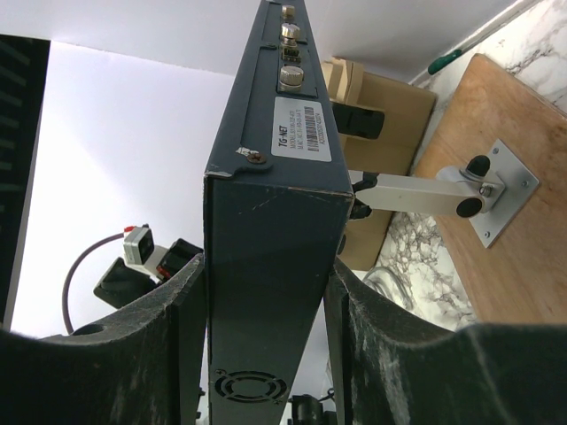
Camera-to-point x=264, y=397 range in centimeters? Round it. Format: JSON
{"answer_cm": 19}
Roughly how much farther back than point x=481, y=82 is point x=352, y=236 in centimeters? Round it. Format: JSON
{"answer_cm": 26}
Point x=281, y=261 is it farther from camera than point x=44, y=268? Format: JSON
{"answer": false}
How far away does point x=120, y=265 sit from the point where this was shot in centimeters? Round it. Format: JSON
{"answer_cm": 53}
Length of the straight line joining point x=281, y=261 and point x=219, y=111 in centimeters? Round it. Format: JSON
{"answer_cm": 93}
